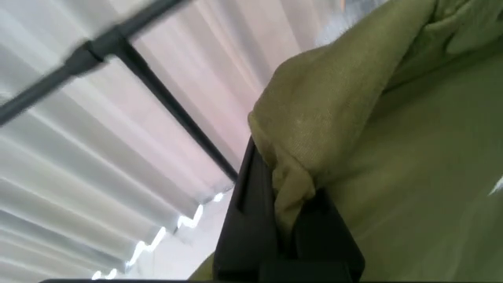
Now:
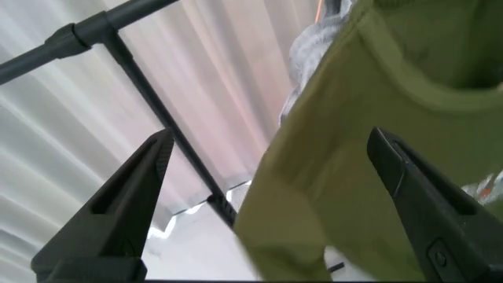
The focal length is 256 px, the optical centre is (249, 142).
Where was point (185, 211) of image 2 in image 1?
[211, 199]
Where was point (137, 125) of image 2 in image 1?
[158, 122]
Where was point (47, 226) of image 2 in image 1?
[85, 224]
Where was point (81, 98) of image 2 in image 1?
[100, 101]
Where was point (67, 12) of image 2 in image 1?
[76, 17]
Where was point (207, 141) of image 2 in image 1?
[225, 131]
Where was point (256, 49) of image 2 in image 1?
[268, 32]
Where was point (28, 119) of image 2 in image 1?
[54, 126]
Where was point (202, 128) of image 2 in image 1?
[219, 118]
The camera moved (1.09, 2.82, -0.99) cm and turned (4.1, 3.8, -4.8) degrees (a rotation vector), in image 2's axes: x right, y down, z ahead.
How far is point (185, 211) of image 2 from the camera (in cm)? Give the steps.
Match in image 1: (211, 199)
Lens distortion: small
With the camera's turn undone = (211, 199) rotated by (-4.1, -3.8, 4.8) degrees = (187, 215)
Shift in y = 215 − 211 = 4 px, too small to triangulate
Estimated depth ≈ 163.1 cm
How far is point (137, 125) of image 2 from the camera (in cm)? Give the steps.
Match in image 1: (158, 122)
Lens distortion: small
With the camera's turn undone = (158, 122) rotated by (-4.1, -3.8, 4.8) degrees = (140, 132)
Shift in y = 132 − 125 = 7 px, too small to triangulate
Estimated depth ≈ 119.0 cm
